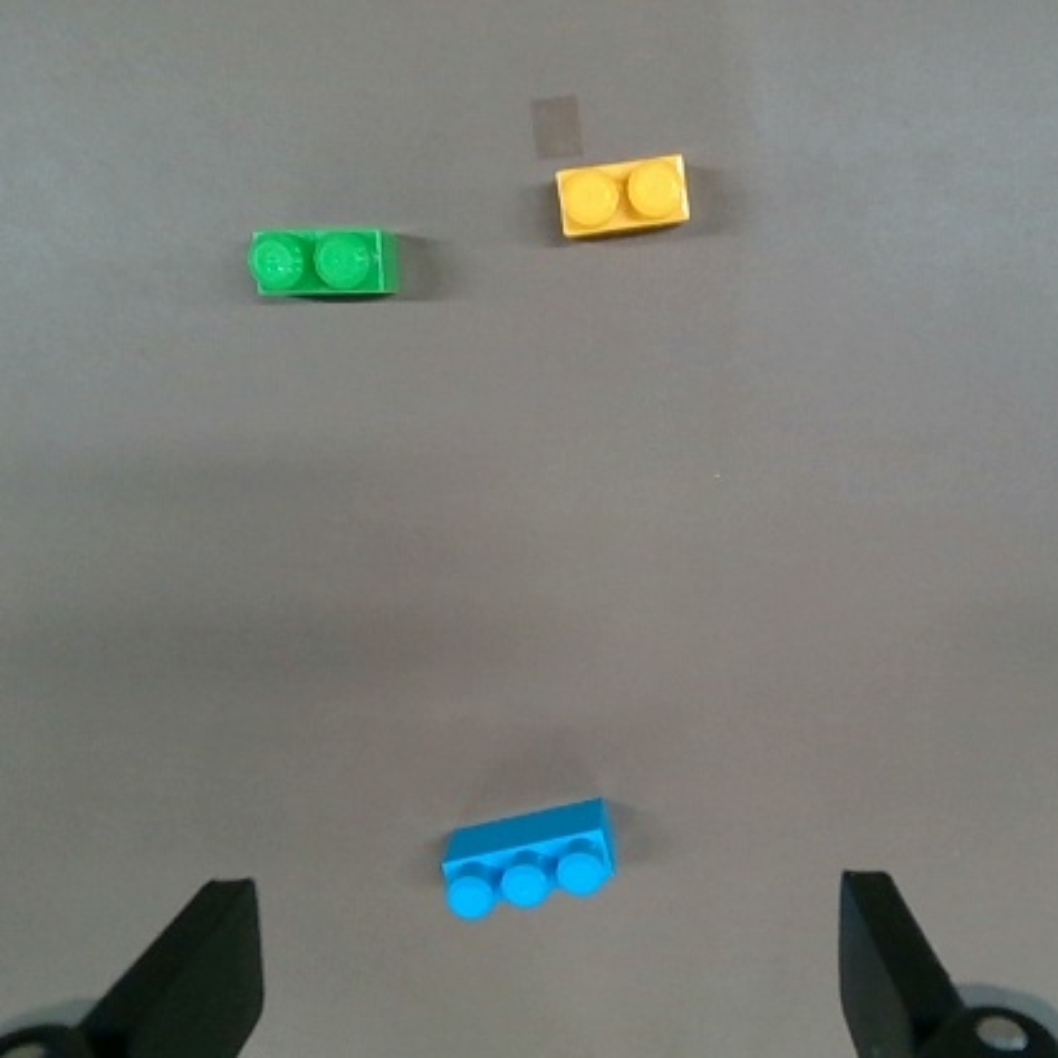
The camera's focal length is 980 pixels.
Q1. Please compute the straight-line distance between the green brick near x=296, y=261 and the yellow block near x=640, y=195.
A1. 17 cm

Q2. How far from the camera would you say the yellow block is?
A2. 47 cm

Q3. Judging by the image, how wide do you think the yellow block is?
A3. 3 cm

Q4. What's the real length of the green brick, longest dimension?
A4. 7 cm

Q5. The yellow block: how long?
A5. 6 cm

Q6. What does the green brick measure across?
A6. 3 cm

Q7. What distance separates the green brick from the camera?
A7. 47 cm

